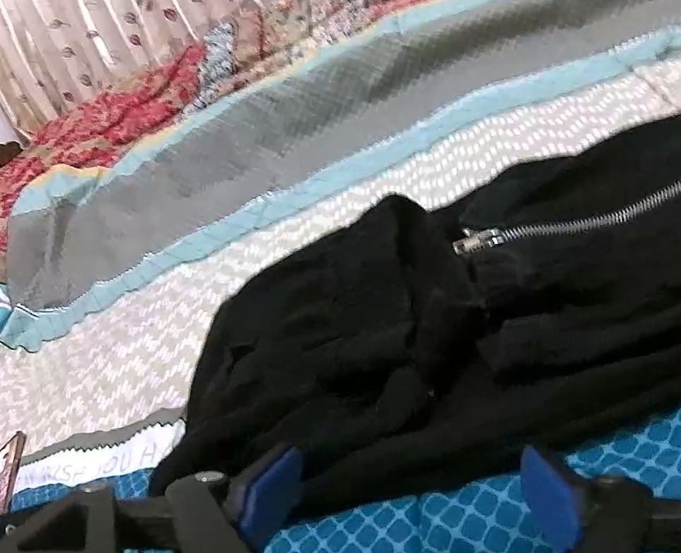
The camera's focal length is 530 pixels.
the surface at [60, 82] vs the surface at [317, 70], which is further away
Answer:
Probably the surface at [60, 82].
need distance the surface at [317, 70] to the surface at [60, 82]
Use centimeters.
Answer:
Best guess: 121.4 cm.
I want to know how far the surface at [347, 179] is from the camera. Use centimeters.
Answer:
Approximately 61.8 cm.
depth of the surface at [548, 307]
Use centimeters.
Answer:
Estimated at 24.8 cm.
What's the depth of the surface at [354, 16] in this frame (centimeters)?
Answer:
The surface at [354, 16] sits about 101.7 cm away.
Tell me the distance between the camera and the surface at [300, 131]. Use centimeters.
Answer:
It's 79.3 cm away.
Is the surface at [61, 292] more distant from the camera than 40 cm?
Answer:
Yes
